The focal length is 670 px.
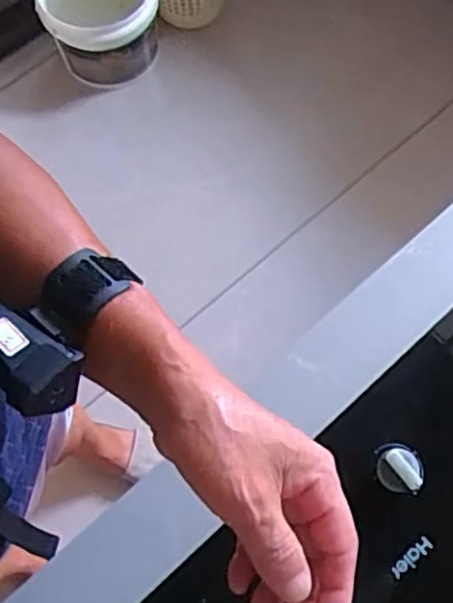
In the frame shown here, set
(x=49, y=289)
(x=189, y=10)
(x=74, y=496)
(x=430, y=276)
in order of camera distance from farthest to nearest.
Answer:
(x=189, y=10)
(x=74, y=496)
(x=430, y=276)
(x=49, y=289)

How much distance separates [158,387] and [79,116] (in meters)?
1.556

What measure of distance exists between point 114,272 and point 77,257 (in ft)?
0.072

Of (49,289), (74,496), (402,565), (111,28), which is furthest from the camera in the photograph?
(111,28)

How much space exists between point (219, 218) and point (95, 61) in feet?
1.664

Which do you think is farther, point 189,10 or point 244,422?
point 189,10

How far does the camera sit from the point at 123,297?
37.7cm

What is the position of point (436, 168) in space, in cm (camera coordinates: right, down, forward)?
(48.9, -31.1, 155.3)

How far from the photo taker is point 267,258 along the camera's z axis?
5.190 ft

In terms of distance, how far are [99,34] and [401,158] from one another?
752 millimetres

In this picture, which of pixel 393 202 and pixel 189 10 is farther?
pixel 189 10

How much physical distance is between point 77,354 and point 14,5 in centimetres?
161.3

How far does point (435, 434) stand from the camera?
2.202 ft

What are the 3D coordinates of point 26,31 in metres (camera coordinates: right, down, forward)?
(-0.504, -0.682, 1.728)

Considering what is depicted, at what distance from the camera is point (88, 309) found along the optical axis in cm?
37.3

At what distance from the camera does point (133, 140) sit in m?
1.769

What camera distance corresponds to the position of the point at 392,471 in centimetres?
61.1

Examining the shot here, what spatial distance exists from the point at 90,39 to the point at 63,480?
0.980m

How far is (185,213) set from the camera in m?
1.704

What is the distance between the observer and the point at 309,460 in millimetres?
351

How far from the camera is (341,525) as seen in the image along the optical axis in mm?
349

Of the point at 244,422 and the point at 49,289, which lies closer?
the point at 244,422

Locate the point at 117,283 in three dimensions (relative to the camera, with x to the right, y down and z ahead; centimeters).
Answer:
(-6.1, -1.0, 38.0)
